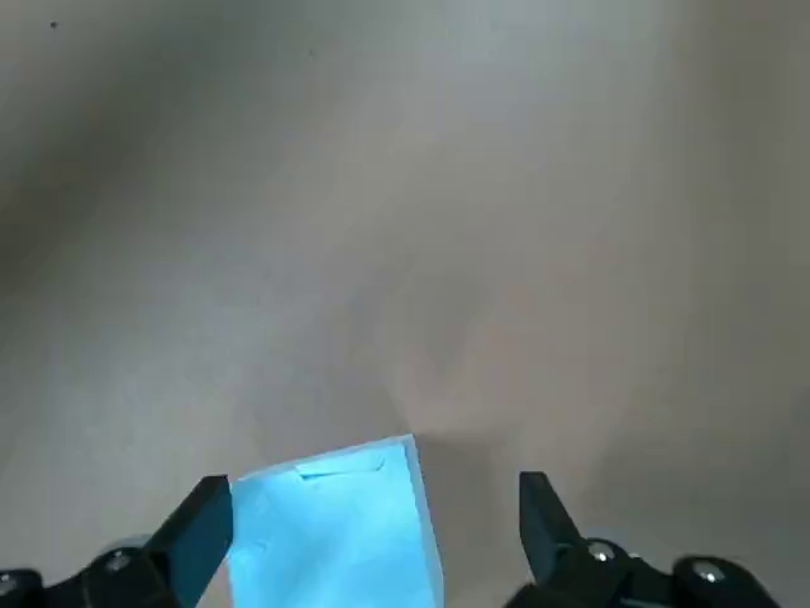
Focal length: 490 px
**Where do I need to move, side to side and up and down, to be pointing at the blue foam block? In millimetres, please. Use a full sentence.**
Aiming the tool tip at the blue foam block without moving forward requires 13 mm left and 12 mm down.

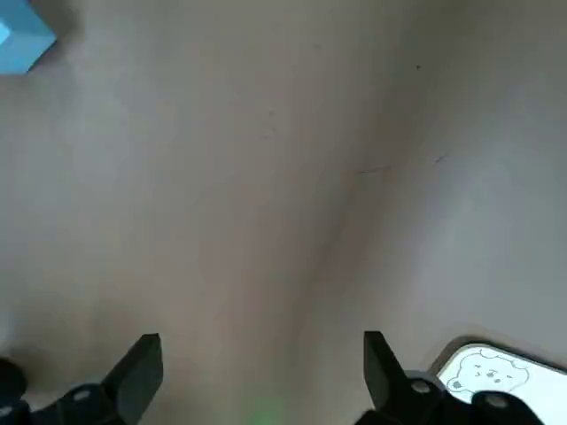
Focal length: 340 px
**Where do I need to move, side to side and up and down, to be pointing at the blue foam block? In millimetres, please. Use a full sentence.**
Aiming the tool tip at the blue foam block without moving forward requires 240 mm left and 203 mm up.

